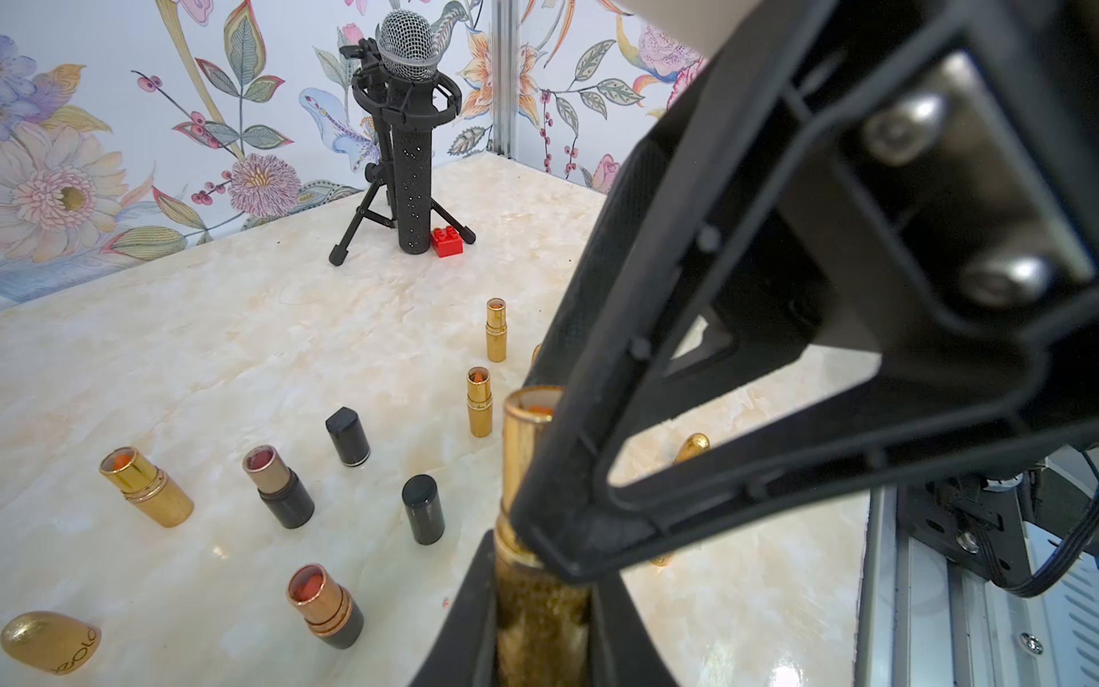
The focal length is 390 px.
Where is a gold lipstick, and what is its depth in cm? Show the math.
Location: (143, 482)
Edge pixels: (107, 455), (186, 518)
Apparent span = √((186 − 107)² + (518 − 455)²) = 101 px
Actual span ≈ 5.8 cm
Depth = focal length × actual span ÷ apparent span = 390 × 5.8 ÷ 101 = 22.4 cm
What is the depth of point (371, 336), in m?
0.381
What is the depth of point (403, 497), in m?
0.222
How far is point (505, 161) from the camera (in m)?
0.747
